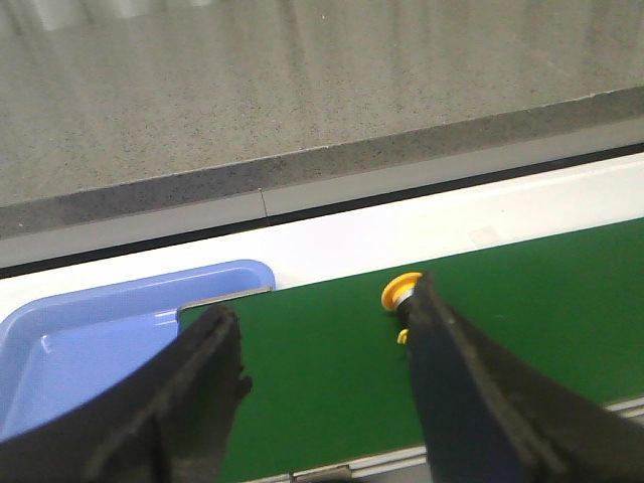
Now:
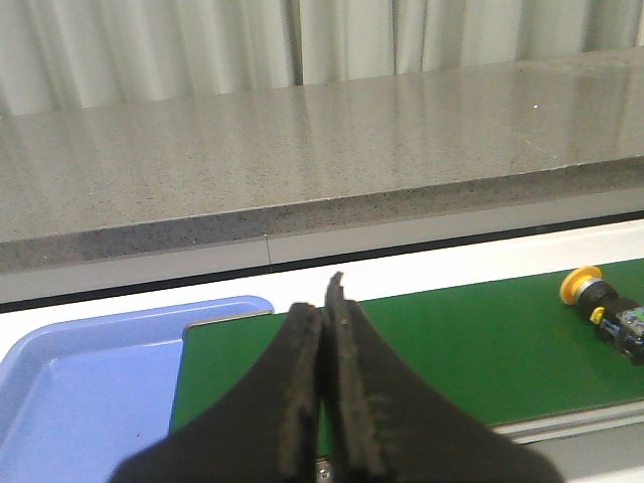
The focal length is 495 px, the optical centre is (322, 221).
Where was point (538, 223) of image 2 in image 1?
[557, 158]
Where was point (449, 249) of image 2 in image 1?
[460, 190]
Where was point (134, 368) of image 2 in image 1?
[129, 345]
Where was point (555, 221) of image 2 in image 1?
[576, 155]
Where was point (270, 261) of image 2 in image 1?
[266, 213]
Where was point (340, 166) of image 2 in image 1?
[338, 102]
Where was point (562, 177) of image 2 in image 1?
[588, 107]
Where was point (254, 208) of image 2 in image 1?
[244, 161]
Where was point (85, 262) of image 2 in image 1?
[64, 227]
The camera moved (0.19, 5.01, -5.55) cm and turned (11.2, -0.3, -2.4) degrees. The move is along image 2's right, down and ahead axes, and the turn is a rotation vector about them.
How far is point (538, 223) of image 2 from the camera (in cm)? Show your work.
Same point in image 1: (557, 158)
Lens distortion: small
Corrected for the turn = (557, 158) rotated by (-11.2, 0.3, 2.4) degrees = (560, 265)
Shift in y = 265 - 223 = 42 px
Pixels from centre = 265 - 221 = 44 px
Depth = (focal length * move down - pixels from centre * move ahead) / shift = (495 * 5.01 - 44 * (-5.55)) / 42 = (2479.95 - (-244.2)) / 42 = 2724.15 / 42 = 64.9 cm
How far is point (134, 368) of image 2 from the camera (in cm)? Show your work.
Same point in image 1: (129, 345)
Lens distortion: small
Corrected for the turn = (129, 345) rotated by (-11.2, 0.3, 2.4) degrees = (111, 445)
Shift in y = 445 - 368 = 77 px
Pixels from centre = 445 - 221 = 224 px
Depth = (focal length * move down - pixels from centre * move ahead) / shift = (495 * 5.01 - 224 * (-5.55)) / 77 = (2479.95 - (-1243.2)) / 77 = 3723.15 / 77 = 48.4 cm
